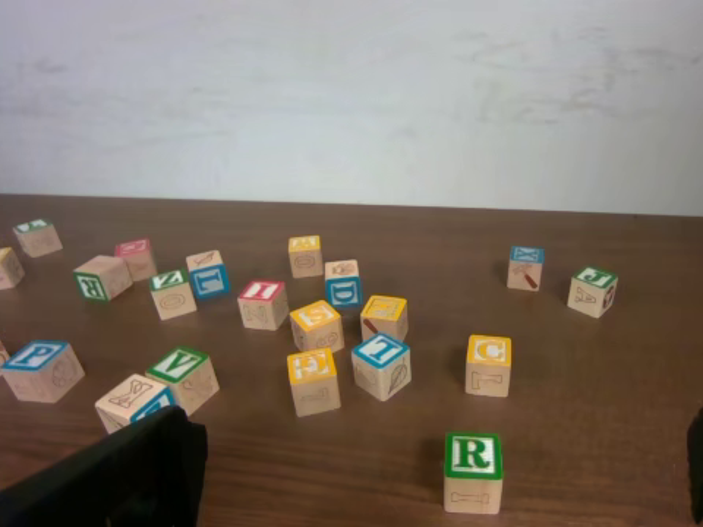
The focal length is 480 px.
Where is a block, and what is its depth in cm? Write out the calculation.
Location: (41, 372)
Opposite edges: (24, 347), (62, 395)
Apparent span = √((62 - 24)² + (395 - 347)²) = 61 px
Actual span ≈ 4.4 cm
Distance from the camera = focal length · actual span / apparent span = 480 · 4.4 / 61 = 34.6 cm
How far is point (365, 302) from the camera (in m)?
0.442
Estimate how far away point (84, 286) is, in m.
0.442
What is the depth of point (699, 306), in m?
0.430
